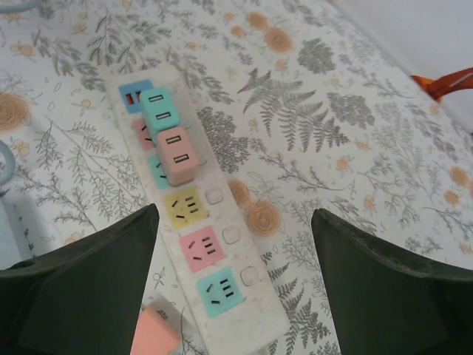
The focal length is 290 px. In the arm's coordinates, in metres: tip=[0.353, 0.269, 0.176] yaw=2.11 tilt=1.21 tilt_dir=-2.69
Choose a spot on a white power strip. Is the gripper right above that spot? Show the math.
White power strip: at (237, 310)
Going straight down, the gripper lands at: (204, 242)
Error right in the picture ~ 0.032 m
Error up in the picture ~ -0.059 m
Picture right, in the arm's axes = (cos(yaw), sin(yaw)) = (cos(2.11), sin(2.11)) = (-0.513, 0.858)
Picture up, in the arm's axes = (-sin(yaw), cos(yaw)) = (-0.858, -0.513)
Move = error right * picture right + error up * picture up = 0.032 * (-0.513, 0.858) + (-0.059) * (-0.858, -0.513) = (0.034, 0.058) m
Target = tip + move = (0.353, 0.269) + (0.034, 0.058) = (0.387, 0.327) m
Distance to move = sqrt(0.034**2 + 0.058**2) = 0.067 m
Lined up (within 0.02 m)? 0.067 >= 0.02, so no
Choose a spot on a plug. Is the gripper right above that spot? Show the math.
Plug: at (176, 153)
Going straight down, the gripper lands at: (204, 242)
Error right in the picture ~ -0.032 m
Error up in the picture ~ 0.067 m
Picture right, in the arm's axes = (cos(yaw), sin(yaw)) = (cos(2.11), sin(2.11)) = (-0.513, 0.858)
Picture up, in the arm's axes = (-sin(yaw), cos(yaw)) = (-0.858, -0.513)
Move = error right * picture right + error up * picture up = -0.032 * (-0.513, 0.858) + 0.067 * (-0.858, -0.513) = (-0.041, -0.062) m
Target = tip + move = (0.353, 0.269) + (-0.041, -0.062) = (0.312, 0.207) m
Distance to move = sqrt((-0.041)**2 + (-0.062)**2) = 0.074 m
Lined up (within 0.02 m)? 0.074 >= 0.02, so no
